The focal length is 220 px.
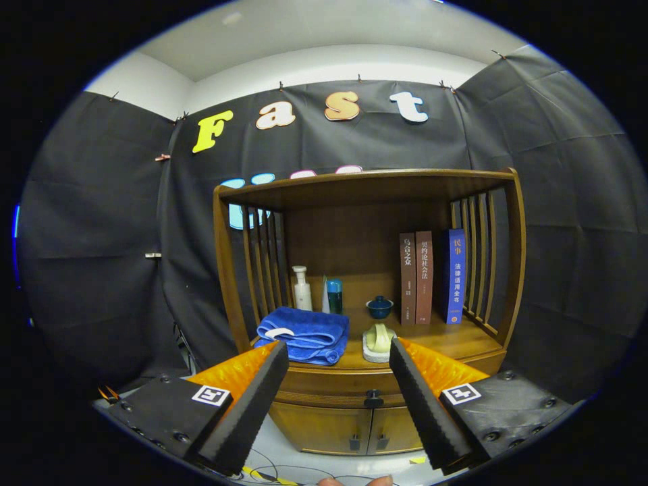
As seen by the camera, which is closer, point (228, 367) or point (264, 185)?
point (228, 367)

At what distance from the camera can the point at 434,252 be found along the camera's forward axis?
1.970 feet

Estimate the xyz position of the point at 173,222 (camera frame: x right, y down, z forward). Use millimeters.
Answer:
(-895, -149, 1092)

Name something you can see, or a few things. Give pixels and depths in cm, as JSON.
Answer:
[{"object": "countertop", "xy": [449, 341], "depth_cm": 37.7}, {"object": "folded blue towel", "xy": [305, 335], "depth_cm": 39.9}, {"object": "small blue lidded cup", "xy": [379, 307], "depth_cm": 55.5}, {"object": "teal bottle", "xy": [335, 295], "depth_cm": 56.4}, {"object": "dark knob", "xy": [373, 399], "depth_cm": 30.9}, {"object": "white pump bottle", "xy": [302, 288], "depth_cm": 57.6}]

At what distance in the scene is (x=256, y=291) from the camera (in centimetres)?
48.9

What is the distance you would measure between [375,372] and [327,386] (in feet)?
0.333

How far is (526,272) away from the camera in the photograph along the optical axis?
0.651 metres

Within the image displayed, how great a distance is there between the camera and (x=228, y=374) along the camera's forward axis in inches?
3.33

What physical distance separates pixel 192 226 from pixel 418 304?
3.793 feet

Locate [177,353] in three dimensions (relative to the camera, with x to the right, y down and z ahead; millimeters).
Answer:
(-952, 779, 1001)

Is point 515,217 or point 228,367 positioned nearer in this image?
point 228,367

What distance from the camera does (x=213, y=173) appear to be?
1055 mm

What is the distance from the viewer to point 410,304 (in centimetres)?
49.5

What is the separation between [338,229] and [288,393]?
54.1 centimetres

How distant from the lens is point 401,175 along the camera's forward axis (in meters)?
0.313

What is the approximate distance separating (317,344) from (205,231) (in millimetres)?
965

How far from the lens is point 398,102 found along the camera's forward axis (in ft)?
2.991

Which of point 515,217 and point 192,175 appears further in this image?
point 192,175
